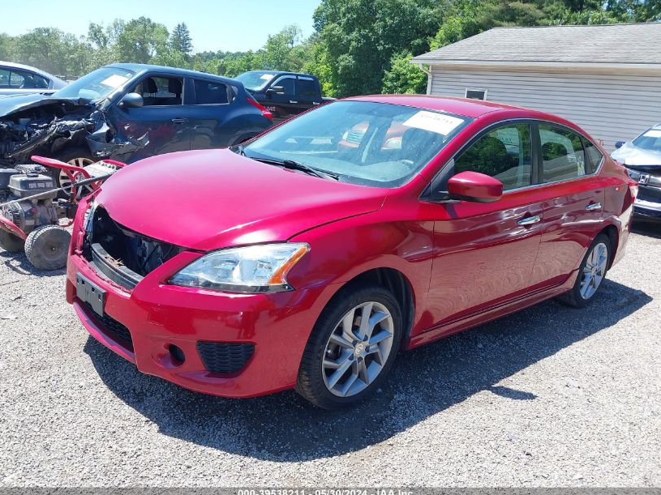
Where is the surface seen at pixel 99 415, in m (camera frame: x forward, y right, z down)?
(2.81, -1.18, 0.86)

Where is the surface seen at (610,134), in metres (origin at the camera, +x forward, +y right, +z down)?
(15.68, 8.00, -3.22)

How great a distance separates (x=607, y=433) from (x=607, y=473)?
1.31ft

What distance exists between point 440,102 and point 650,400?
244 cm

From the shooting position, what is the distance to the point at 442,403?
3262 mm

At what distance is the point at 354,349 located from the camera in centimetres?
296

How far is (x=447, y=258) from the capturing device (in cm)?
329

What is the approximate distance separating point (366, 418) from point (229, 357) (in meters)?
0.90

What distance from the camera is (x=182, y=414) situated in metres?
2.88

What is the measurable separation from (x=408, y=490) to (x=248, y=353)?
0.96m

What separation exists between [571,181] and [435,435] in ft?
7.98

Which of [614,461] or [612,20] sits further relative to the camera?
[612,20]

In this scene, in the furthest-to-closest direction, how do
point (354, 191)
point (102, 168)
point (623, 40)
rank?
point (623, 40) → point (102, 168) → point (354, 191)

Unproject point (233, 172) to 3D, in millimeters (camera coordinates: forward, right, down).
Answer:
(3346, -593, -460)

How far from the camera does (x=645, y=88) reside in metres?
14.7

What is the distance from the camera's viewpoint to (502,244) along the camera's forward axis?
3.62m

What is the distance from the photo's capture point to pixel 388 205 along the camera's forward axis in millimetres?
3019

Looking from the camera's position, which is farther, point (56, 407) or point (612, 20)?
point (612, 20)

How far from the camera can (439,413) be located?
3153 mm

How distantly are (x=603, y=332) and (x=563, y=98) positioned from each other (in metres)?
14.0

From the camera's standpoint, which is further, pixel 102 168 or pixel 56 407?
pixel 102 168

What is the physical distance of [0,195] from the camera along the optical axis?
16.5ft

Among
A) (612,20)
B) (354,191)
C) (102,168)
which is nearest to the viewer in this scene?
(354,191)
